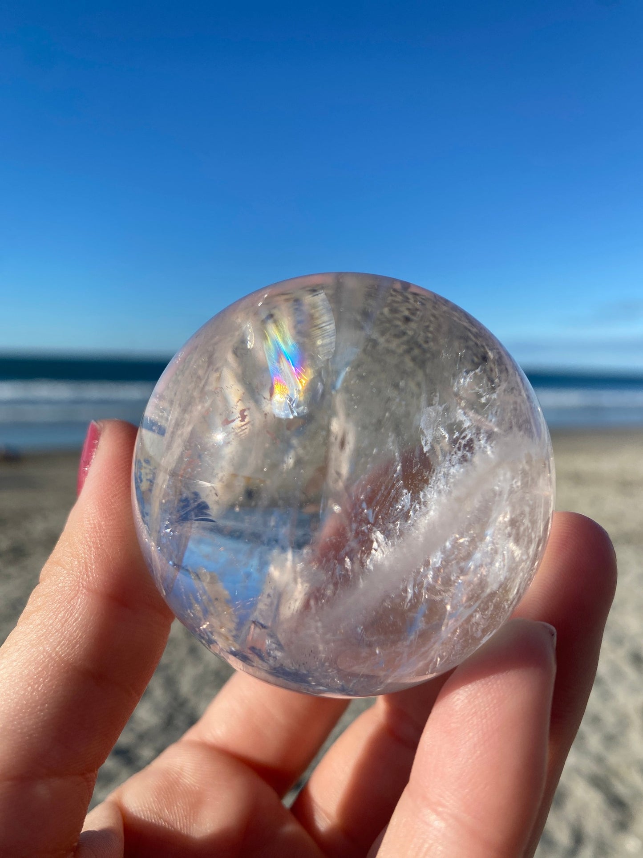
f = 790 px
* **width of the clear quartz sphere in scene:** 6.2 centimeters.
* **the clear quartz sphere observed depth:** 11.2 centimeters.
